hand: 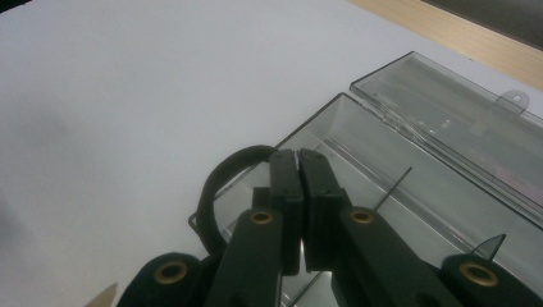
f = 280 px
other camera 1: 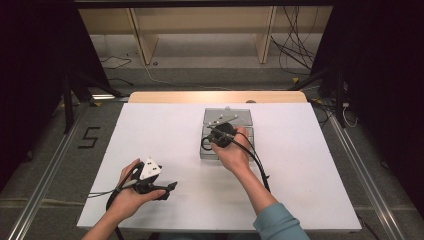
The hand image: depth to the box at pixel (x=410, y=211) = 0.182 m.
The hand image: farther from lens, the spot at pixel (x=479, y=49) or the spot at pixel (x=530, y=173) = The spot at pixel (x=479, y=49).
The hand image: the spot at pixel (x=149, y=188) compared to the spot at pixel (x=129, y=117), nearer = The spot at pixel (x=149, y=188).
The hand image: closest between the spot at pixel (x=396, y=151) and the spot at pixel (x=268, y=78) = The spot at pixel (x=396, y=151).
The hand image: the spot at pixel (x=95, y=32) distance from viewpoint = 0.285 m.
